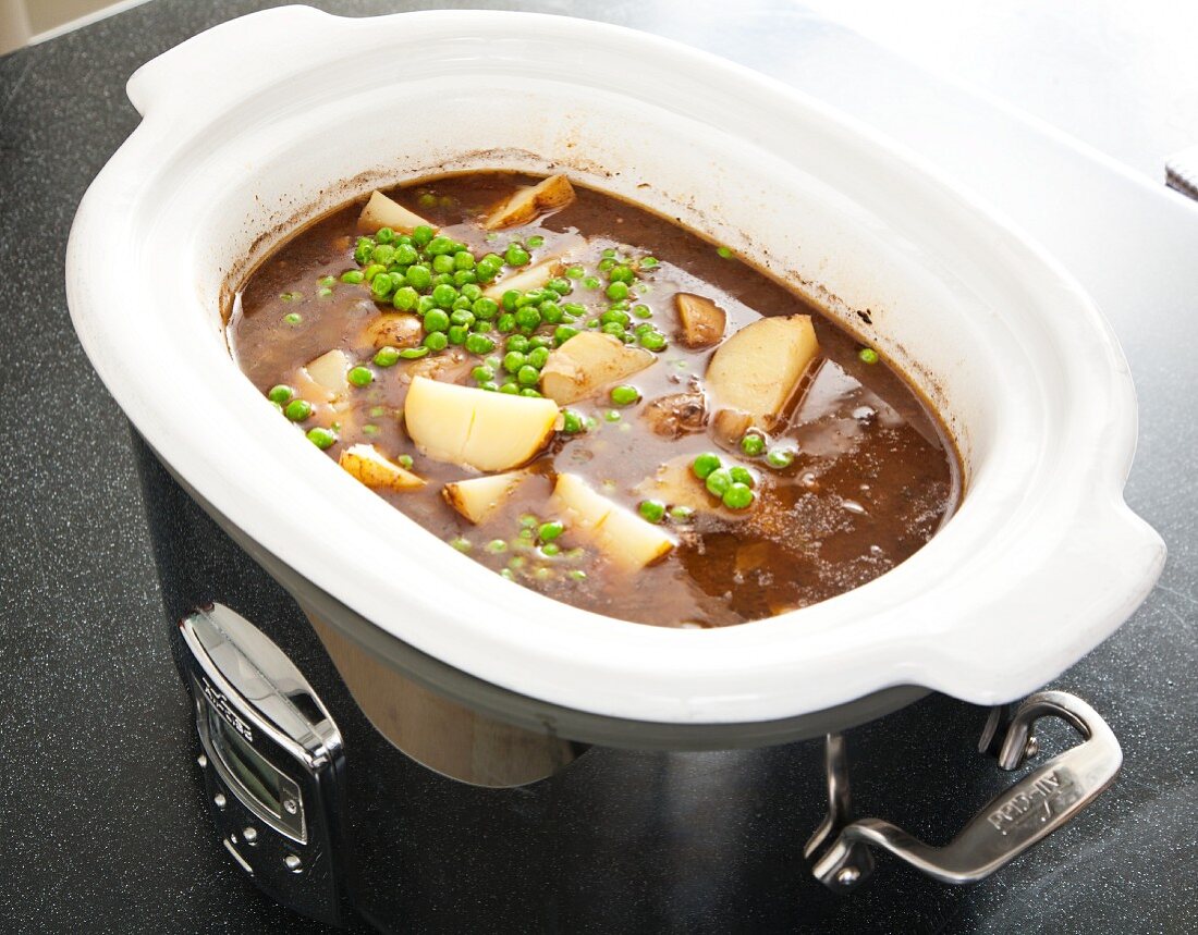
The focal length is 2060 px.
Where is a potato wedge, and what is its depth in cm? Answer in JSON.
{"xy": [477, 423], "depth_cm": 72.9}
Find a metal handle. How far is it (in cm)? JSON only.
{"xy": [999, 814], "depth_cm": 61.2}
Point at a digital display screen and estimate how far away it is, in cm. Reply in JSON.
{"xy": [246, 764], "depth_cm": 69.1}
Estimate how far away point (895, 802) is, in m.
0.658
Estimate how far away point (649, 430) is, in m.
0.752
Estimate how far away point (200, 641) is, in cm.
69.3
